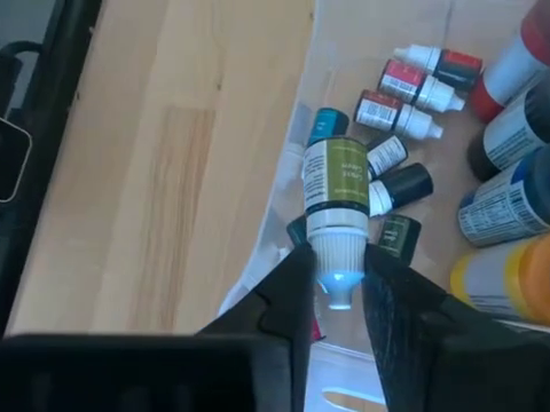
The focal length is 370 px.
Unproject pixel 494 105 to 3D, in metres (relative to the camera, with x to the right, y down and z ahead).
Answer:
(0.116, -0.053, 0.188)

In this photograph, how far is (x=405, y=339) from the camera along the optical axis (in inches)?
2.72

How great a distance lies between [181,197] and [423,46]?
0.571 feet

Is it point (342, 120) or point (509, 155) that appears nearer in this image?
point (509, 155)

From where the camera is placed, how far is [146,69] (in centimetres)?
24.4

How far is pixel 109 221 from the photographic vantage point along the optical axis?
22.3 cm

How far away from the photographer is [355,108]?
204mm

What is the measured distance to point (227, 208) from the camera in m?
0.216

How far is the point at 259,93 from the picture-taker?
23.0 centimetres

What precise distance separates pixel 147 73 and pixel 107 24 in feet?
0.162

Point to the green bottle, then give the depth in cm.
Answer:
[336,188], 10.4 cm

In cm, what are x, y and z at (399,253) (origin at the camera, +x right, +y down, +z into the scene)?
(6.1, 2.3, 17.8)

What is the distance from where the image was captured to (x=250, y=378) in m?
0.037

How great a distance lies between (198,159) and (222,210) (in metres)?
0.035

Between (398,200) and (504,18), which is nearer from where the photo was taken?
(398,200)

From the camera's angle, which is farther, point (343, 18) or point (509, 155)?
point (343, 18)

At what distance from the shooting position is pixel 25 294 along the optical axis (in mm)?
218

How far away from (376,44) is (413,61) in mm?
32
